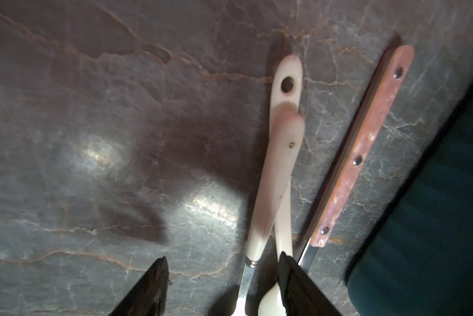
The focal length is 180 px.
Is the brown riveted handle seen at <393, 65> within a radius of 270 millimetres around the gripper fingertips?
Yes
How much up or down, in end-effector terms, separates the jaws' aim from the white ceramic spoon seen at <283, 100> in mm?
73 millimetres up
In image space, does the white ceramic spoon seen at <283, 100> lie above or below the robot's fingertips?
Above
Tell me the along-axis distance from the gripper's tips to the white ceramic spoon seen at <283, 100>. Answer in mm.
About 27 millimetres
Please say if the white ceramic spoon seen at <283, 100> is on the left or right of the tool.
Right
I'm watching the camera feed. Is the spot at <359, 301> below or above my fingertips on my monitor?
Below
